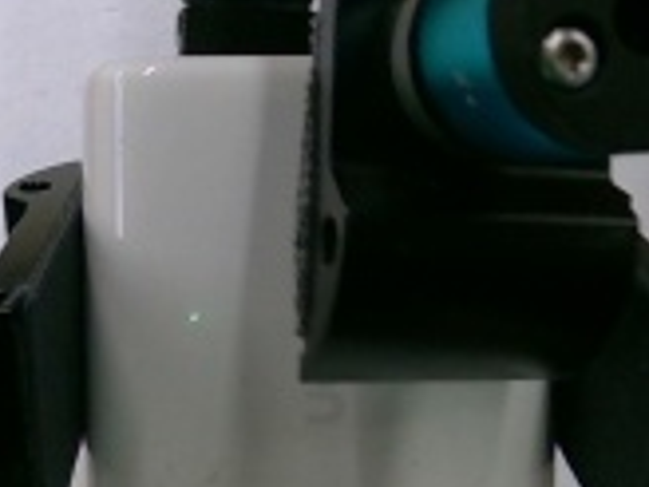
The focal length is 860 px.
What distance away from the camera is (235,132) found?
0.269ft

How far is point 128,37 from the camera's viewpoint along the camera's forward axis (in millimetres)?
284

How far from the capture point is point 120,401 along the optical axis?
85 mm

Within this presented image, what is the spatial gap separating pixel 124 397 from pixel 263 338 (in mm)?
15

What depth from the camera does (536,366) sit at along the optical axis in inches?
3.20

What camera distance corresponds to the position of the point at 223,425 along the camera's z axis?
0.083 meters

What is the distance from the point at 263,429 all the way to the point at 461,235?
2.7cm

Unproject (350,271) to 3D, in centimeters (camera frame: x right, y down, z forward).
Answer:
(0.2, 0.3, 8.0)

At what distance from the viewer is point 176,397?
83 mm

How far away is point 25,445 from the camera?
7.1cm

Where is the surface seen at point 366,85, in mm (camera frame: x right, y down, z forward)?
(4, -15, 80)

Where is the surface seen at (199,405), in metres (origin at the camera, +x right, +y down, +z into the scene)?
(-0.012, 0.016, 0.083)

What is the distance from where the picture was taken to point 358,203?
0.257ft

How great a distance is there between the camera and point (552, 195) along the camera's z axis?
8.4 centimetres

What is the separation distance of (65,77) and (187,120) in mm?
215
